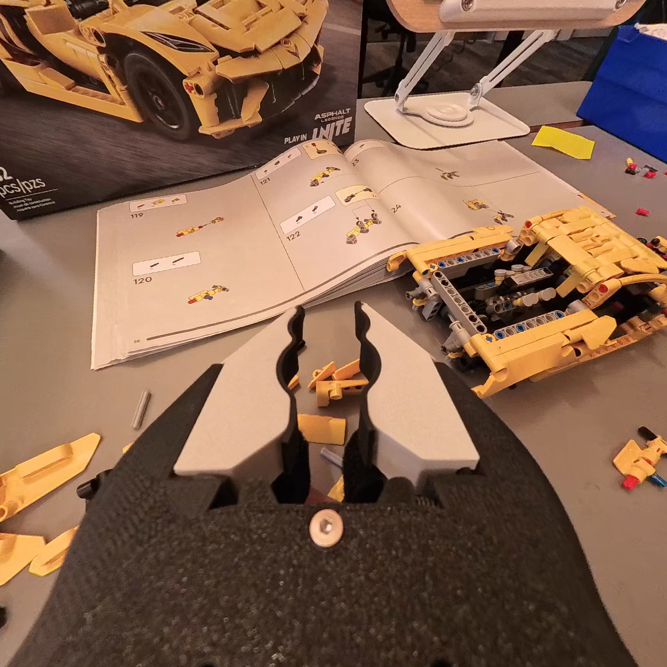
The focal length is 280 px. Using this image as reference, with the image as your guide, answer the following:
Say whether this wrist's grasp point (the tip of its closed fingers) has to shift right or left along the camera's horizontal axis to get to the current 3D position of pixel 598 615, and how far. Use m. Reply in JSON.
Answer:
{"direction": "right", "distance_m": 0.041}

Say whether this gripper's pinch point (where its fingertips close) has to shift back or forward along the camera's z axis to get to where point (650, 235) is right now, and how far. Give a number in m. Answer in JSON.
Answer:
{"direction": "forward", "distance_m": 0.150}

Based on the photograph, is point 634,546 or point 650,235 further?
point 650,235

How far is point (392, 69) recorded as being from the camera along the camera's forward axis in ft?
6.602

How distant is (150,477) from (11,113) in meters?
0.333

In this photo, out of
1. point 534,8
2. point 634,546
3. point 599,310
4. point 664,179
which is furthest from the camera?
point 664,179

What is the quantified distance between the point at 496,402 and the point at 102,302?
30.4 cm

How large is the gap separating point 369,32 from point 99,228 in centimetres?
252.0

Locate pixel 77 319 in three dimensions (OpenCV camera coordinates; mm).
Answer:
(-195, -11, 213)

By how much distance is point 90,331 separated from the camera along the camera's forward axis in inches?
8.19

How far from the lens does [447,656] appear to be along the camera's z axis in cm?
3.7

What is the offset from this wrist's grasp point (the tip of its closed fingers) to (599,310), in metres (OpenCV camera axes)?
(0.211, -0.004, 0.069)

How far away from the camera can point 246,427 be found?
72 millimetres

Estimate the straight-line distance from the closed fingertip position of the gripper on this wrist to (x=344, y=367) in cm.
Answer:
4.9

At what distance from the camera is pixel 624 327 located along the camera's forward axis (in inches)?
8.71

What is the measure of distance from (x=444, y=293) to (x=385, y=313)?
5.3 centimetres

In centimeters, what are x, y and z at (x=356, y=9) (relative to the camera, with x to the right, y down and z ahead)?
(2.3, -32.3, 27.9)

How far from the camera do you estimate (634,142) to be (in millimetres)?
418

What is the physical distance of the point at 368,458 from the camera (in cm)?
7.6

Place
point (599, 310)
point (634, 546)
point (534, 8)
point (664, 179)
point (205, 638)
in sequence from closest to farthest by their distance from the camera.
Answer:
point (205, 638) < point (634, 546) < point (599, 310) < point (534, 8) < point (664, 179)

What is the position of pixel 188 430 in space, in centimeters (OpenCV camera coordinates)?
(-3.7, 2.5, 7.1)

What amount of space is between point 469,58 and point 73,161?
396.0cm

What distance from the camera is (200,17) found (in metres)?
0.232

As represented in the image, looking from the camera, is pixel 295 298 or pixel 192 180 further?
pixel 192 180

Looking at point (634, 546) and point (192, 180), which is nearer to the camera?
point (634, 546)

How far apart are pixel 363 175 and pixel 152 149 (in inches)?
8.46

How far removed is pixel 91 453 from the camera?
0.162 m
